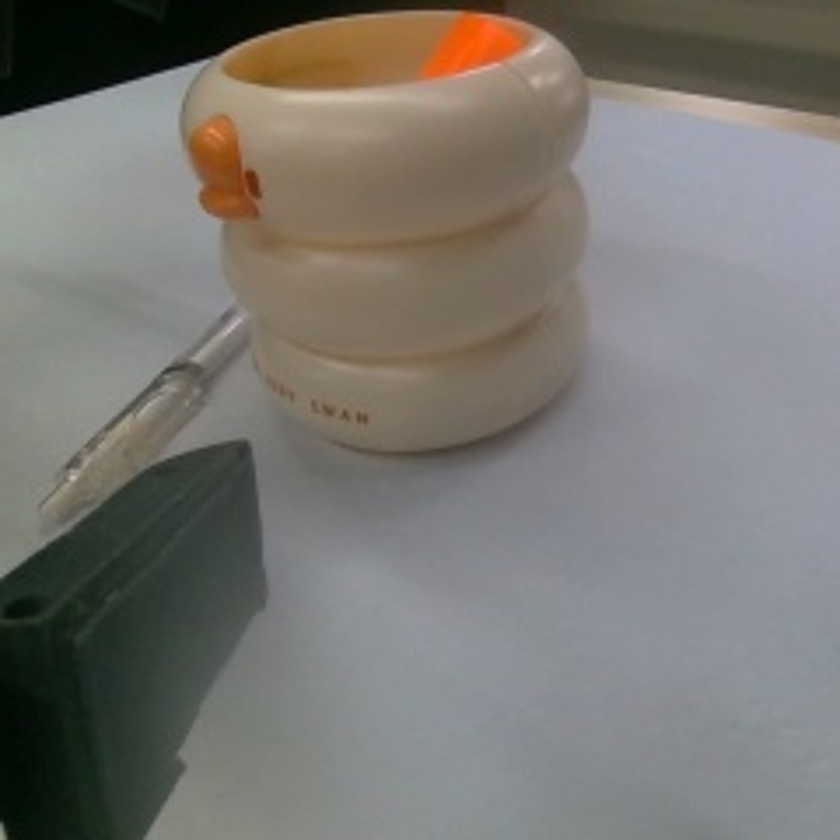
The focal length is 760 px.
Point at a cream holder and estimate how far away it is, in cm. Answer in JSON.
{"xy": [393, 187], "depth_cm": 16.4}
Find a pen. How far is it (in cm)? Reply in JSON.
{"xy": [127, 442], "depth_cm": 21.5}
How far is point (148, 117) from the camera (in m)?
0.48
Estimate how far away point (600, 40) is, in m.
1.48
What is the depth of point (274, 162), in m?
0.16
